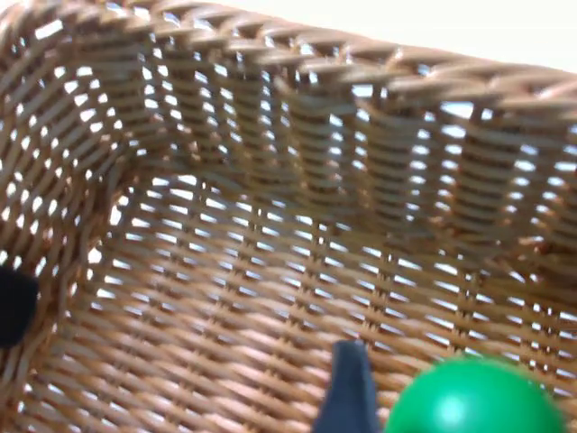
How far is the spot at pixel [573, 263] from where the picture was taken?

18.3cm

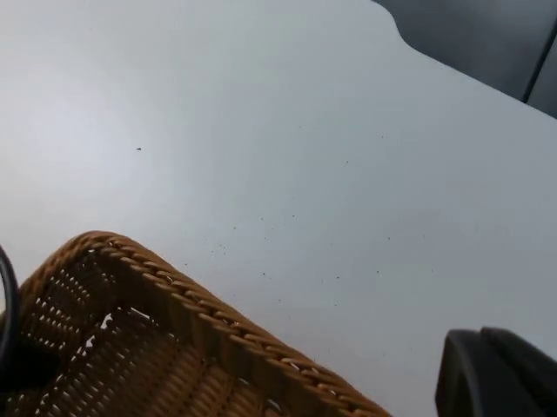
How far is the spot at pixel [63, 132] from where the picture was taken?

51.2cm

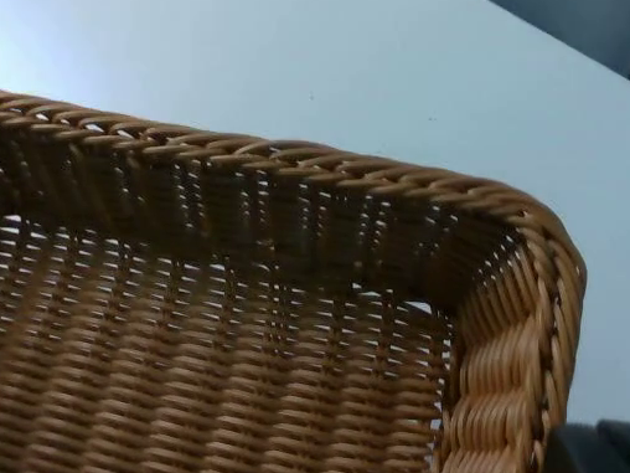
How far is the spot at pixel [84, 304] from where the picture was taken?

36.8cm

